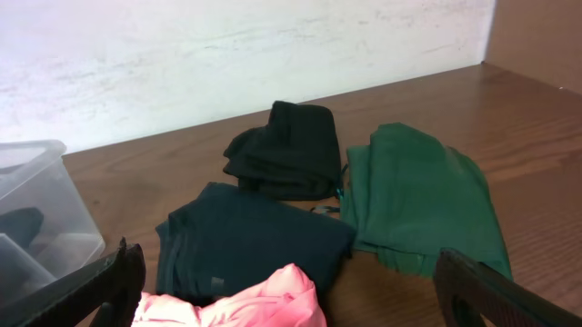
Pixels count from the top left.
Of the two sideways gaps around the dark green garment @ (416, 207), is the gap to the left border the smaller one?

no

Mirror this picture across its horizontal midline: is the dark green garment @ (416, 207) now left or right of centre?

right

